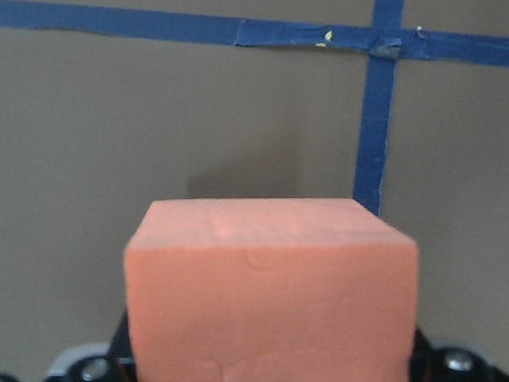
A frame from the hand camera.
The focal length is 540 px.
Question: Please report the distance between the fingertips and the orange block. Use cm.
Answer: approximately 4.2 centimeters

